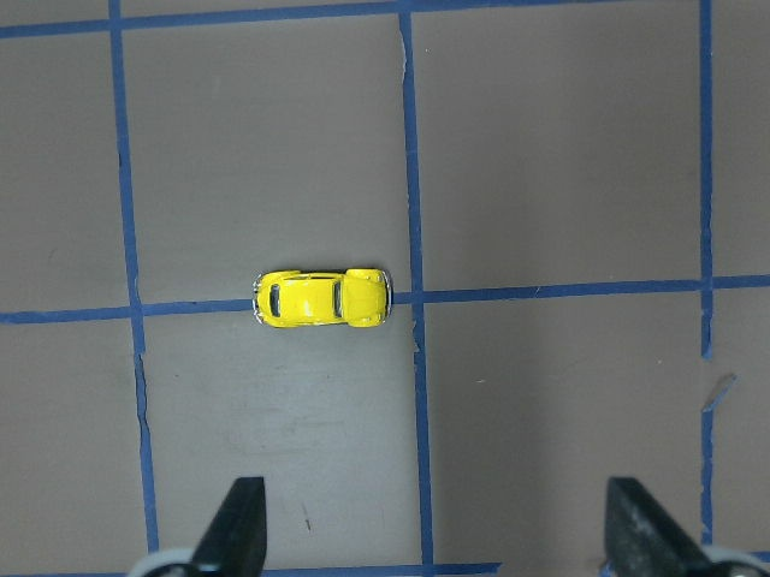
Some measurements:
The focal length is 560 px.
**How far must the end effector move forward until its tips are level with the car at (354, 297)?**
11.2 in or so.

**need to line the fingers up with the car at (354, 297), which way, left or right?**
Going by the photo, left.

